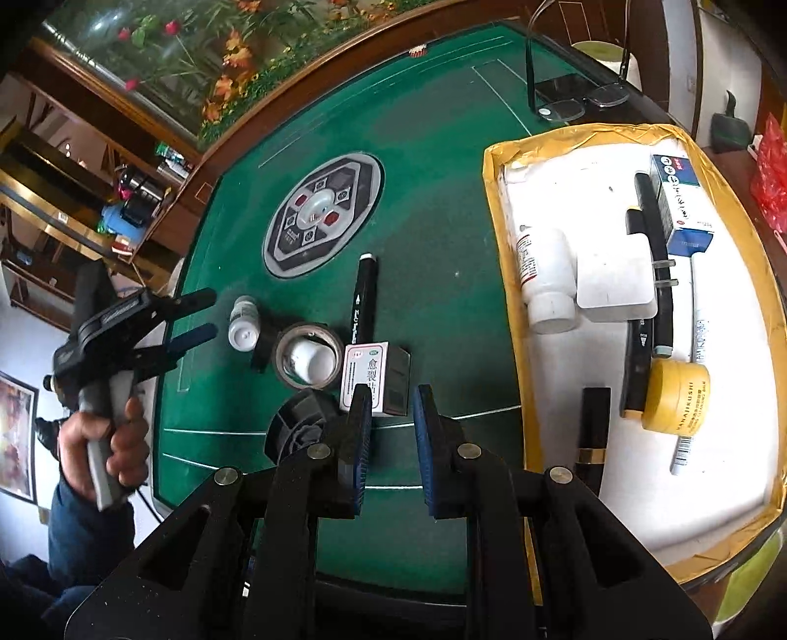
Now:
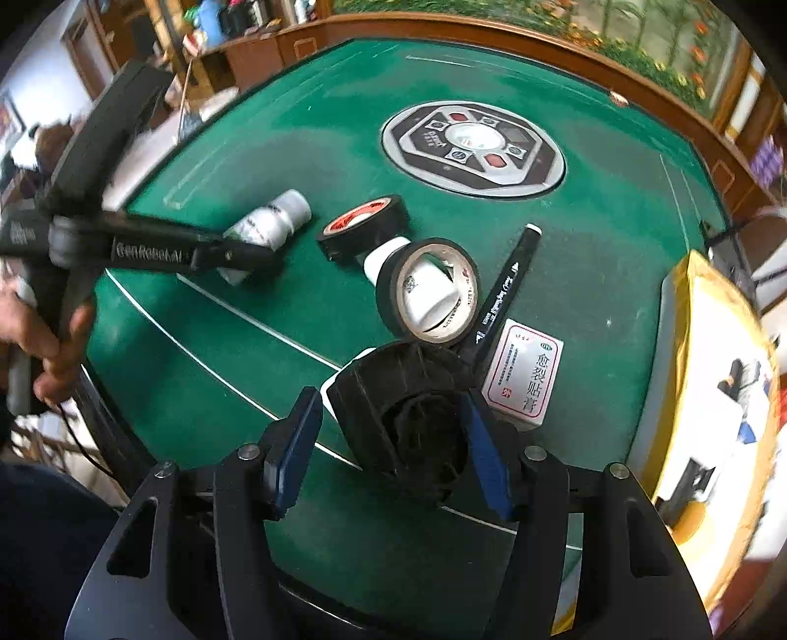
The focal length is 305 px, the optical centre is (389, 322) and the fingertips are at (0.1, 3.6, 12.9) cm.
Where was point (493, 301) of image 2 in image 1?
[352, 334]
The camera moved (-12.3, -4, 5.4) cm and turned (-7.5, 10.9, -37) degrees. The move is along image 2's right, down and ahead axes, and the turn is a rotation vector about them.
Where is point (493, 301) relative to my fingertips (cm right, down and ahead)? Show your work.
Same point in image 1: (352, 334)
Lens distortion: small
Corrected for the turn = (352, 334) rotated by (7.5, -10.9, 37) degrees = (308, 252)
Shift in x = 308 - 493 = -185 px
Pixels from centre = 308 - 389 = -81 px
Depth = (focal length × move right - pixels from centre × move ahead) / shift = (305 × (-12.3) - (-81) × 5.4) / (-185) = (-3751.5 - (-437.4)) / (-185) = -3314.1 / (-185) = 17.9 cm
Right of the camera ≈ 6.3 cm
Down from the camera ≈ -1.3 cm
Offset = (right, down, depth) - fingertips = (6.3, -1.3, 17.9) - (0.1, 3.6, 12.9) = (6.2, -4.9, 5.0) cm
Would the fingertips close on that exact spot? no
